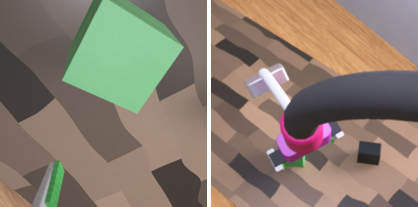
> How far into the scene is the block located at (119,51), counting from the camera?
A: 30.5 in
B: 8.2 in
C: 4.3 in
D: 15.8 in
C
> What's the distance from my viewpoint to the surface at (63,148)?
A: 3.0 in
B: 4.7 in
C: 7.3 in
C
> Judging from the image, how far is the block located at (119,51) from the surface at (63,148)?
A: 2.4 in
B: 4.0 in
B
